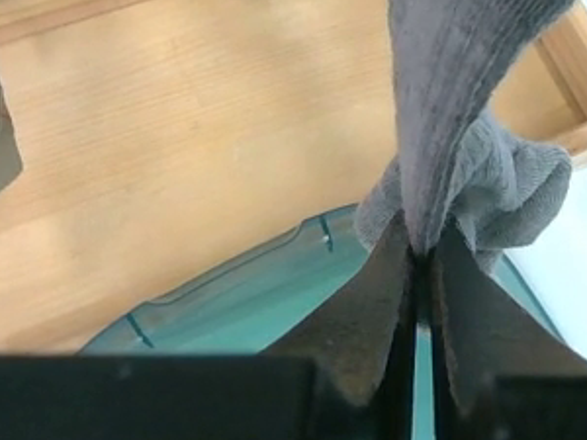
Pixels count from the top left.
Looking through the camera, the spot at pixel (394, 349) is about 0.087 metres away.
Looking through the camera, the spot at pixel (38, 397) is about 0.037 metres away.
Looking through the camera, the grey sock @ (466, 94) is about 0.108 metres away.
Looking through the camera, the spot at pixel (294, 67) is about 0.508 metres away.
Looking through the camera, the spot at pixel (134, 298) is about 0.465 metres away.
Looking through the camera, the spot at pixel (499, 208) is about 0.148 metres away.
